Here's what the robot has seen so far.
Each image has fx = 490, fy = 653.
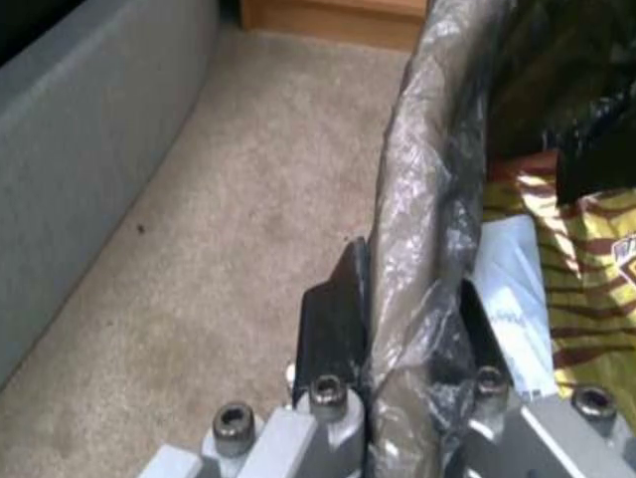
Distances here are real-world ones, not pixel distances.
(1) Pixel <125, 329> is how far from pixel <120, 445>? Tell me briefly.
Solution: Best guess: 10.9 cm.
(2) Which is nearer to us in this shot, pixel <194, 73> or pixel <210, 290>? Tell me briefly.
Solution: pixel <210, 290>
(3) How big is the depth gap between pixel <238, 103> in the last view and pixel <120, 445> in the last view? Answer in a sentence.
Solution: The gap is 35.9 cm.
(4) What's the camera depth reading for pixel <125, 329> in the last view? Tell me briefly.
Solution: Around 53.3 cm.
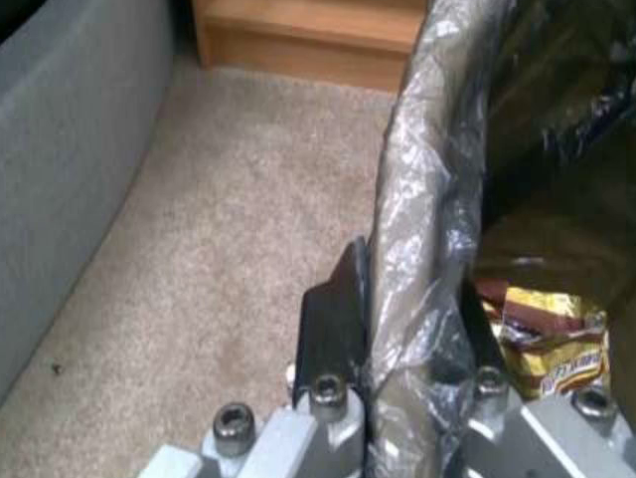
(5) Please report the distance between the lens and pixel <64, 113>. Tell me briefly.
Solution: 48.7 cm from the camera.
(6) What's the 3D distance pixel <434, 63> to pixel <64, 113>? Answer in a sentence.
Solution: It's about 45.9 cm.
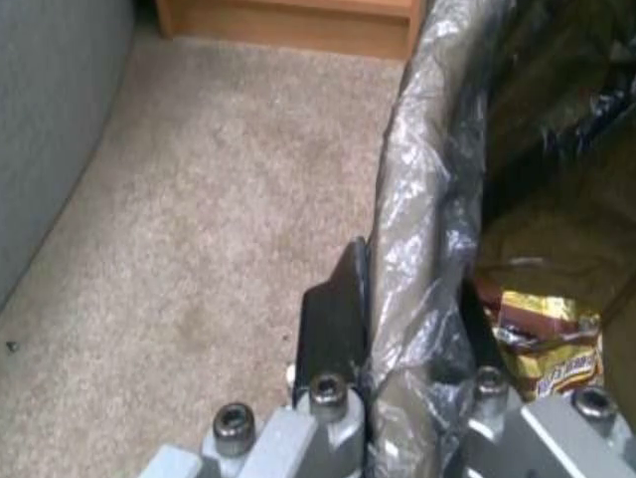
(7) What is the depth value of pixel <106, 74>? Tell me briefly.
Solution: 64.0 cm or so.
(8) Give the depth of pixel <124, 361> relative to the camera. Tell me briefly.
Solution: Roughly 45.8 cm from the viewpoint.
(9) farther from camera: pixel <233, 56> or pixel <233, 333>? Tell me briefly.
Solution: Pixel <233, 56>, I'd say.
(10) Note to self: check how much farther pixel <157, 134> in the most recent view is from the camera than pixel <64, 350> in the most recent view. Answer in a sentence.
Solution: It's 18.5 cm deeper.
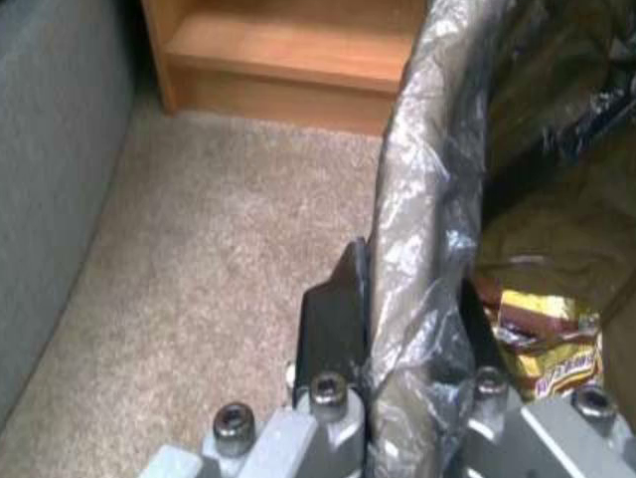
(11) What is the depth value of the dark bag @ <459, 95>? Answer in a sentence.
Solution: I'd estimate 11.9 cm.
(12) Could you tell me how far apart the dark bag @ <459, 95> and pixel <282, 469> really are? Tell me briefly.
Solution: Best guess: 7.9 cm.
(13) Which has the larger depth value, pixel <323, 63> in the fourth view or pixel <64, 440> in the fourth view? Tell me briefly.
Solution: Pixel <323, 63> in the fourth view, by depth.
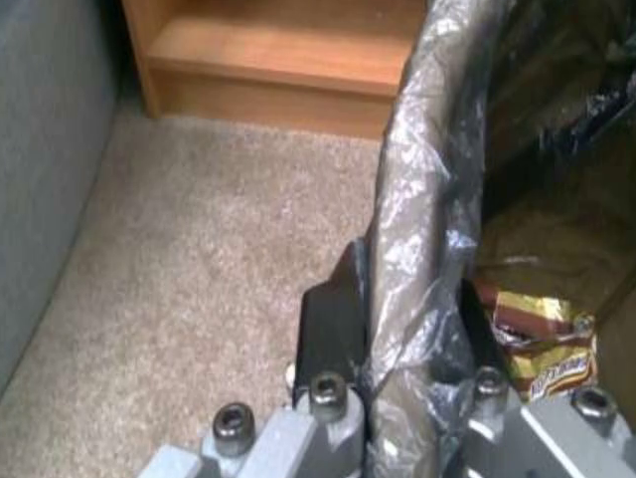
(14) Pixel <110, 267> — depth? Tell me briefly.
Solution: 51.2 cm, roughly.
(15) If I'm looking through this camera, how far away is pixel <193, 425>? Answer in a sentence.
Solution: The camera is 41.6 cm from pixel <193, 425>.
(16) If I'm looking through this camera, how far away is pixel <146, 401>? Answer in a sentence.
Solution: It's about 42.9 cm away.
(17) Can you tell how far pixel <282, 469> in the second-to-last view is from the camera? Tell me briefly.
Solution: Looks like 7.9 cm.
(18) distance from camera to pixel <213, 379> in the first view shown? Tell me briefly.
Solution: Roughly 49.4 cm from the viewpoint.
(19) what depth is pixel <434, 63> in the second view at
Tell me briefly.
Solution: Roughly 12.5 cm from the viewpoint.
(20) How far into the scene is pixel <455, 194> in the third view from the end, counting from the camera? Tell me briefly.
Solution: 11.6 cm, roughly.
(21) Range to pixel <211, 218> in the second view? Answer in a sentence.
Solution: The depth is 60.5 cm.
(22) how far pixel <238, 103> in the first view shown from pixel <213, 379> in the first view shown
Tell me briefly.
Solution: Best guess: 41.9 cm.
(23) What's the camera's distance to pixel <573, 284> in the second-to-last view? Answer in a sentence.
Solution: The depth is 23.6 cm.
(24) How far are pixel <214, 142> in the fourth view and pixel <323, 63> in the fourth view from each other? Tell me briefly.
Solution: Roughly 15.4 cm.
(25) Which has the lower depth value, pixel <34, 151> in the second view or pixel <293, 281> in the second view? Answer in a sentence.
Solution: Pixel <34, 151> in the second view is closer.
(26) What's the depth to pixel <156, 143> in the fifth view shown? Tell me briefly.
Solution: Looks like 62.1 cm.
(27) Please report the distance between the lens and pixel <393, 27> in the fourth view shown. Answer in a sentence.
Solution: Its depth is about 62.9 cm.
